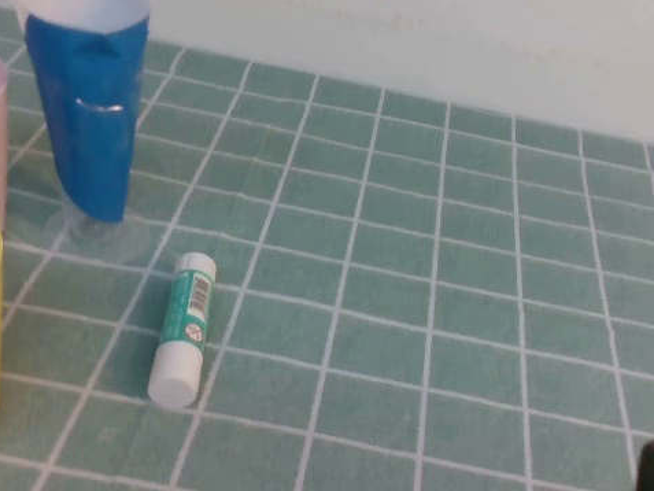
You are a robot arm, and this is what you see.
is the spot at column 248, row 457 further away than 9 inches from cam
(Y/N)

Y

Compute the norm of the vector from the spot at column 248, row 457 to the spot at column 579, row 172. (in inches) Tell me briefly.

roughly 13.8 inches

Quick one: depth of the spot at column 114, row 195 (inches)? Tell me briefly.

The camera is 17.2 inches from the spot at column 114, row 195.

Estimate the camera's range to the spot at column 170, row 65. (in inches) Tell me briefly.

Estimated at 24.1 inches.

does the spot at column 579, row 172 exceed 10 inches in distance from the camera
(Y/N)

Y

